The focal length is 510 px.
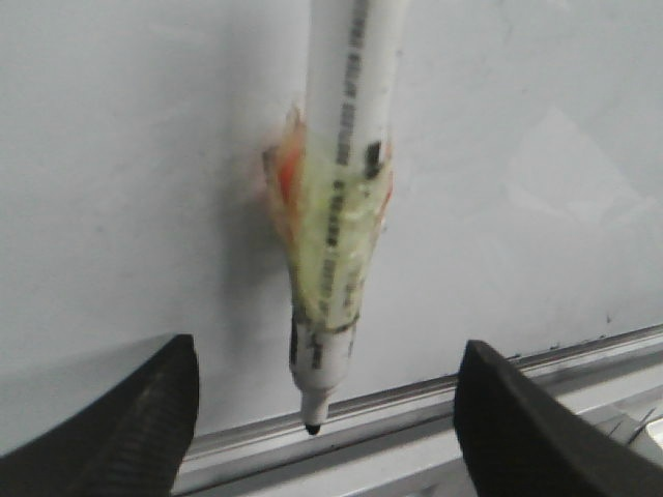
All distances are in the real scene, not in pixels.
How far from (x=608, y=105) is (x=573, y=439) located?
0.118 meters

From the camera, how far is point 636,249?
218 mm

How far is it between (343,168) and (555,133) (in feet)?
0.320

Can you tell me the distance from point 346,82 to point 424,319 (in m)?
0.116

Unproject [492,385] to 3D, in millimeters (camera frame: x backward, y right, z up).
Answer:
(-95, 30, -29)

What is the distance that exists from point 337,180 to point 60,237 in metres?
0.059

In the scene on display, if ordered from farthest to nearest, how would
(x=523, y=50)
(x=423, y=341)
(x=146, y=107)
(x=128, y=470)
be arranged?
(x=423, y=341) → (x=523, y=50) → (x=146, y=107) → (x=128, y=470)

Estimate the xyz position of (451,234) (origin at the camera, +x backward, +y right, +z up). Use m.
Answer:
(-0.158, 0.037, -0.002)

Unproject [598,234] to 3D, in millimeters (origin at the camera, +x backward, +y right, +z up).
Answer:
(-197, 102, -3)

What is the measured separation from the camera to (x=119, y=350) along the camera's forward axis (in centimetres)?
12.5

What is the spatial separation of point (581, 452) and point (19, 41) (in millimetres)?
106

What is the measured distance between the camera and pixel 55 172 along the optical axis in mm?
96

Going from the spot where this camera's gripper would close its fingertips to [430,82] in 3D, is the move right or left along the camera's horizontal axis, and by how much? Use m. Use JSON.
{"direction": "right", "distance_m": 0.024}

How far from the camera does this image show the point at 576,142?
0.529 feet

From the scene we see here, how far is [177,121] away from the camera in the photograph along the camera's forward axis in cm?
10.1

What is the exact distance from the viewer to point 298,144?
0.101 metres

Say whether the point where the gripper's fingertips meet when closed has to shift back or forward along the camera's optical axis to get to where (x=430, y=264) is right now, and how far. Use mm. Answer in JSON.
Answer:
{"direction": "forward", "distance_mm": 45}

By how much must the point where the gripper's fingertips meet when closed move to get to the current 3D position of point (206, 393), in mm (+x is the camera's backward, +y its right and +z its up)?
(-30, -35, -14)

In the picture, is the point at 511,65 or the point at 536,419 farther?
the point at 511,65

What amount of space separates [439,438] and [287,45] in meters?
0.201

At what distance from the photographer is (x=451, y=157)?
0.140 metres

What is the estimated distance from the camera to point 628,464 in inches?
2.77

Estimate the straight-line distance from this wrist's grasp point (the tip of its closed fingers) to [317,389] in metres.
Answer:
0.005

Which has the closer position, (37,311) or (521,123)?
(37,311)

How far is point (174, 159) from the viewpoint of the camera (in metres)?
0.105

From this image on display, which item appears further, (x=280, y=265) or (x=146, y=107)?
(x=280, y=265)

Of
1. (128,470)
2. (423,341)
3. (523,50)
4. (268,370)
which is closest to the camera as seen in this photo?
(128,470)
